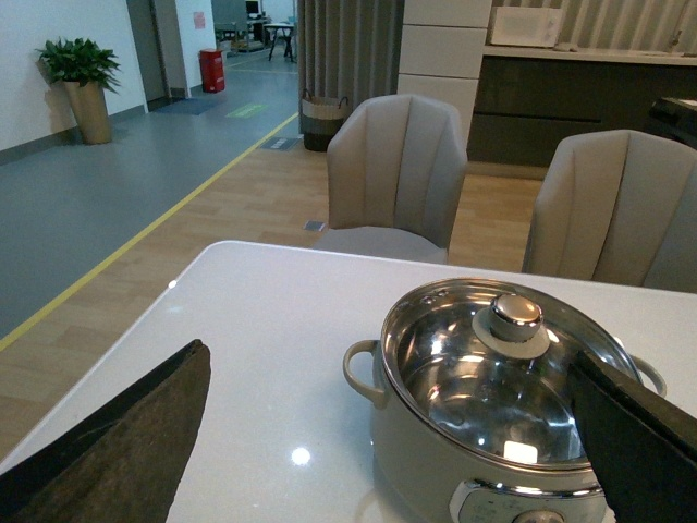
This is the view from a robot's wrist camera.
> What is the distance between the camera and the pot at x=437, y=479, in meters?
The camera is 0.346 meters from the pot at x=437, y=479.
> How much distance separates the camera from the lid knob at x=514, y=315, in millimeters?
Approximately 378 millimeters.
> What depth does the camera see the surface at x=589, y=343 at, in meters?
0.442 meters from the camera.
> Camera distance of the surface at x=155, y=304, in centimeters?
That's 71.8 centimeters.
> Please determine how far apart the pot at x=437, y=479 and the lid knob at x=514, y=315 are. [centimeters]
roughly 15.1 centimeters
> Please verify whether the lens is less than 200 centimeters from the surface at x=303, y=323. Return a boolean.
True
